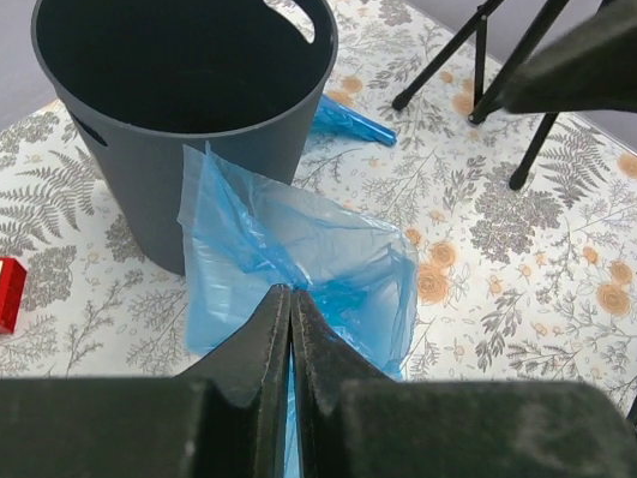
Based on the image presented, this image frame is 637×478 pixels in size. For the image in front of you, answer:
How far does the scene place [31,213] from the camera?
1.555 ft

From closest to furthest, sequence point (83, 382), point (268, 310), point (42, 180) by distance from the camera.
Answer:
point (83, 382) < point (268, 310) < point (42, 180)

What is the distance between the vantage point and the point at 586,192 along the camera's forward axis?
619 millimetres

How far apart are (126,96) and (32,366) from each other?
0.257m

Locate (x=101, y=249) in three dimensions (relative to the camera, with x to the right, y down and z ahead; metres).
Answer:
(-0.222, 0.010, 0.470)

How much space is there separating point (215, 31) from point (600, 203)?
0.514 meters

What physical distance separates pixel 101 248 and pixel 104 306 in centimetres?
6.4

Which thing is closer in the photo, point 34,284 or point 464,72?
point 34,284

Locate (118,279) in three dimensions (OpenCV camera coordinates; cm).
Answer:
(-20.0, 4.0, 45.9)

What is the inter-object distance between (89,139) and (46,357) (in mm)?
232

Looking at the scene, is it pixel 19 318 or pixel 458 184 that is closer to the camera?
pixel 19 318

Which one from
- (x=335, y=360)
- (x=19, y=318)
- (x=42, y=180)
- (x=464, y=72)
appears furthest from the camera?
(x=464, y=72)

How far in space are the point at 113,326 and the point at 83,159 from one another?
0.201 metres

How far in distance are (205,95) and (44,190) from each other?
204mm

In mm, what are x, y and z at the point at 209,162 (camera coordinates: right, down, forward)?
(-41, -29, 175)

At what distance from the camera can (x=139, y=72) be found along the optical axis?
407mm

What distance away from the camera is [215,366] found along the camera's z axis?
0.269ft

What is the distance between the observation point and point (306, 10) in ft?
1.138

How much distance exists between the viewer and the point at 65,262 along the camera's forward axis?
1.497 ft

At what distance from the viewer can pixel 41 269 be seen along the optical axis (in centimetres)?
44.9

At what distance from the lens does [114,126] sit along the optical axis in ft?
0.830

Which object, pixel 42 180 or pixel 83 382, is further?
pixel 42 180

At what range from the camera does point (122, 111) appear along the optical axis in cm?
41.3
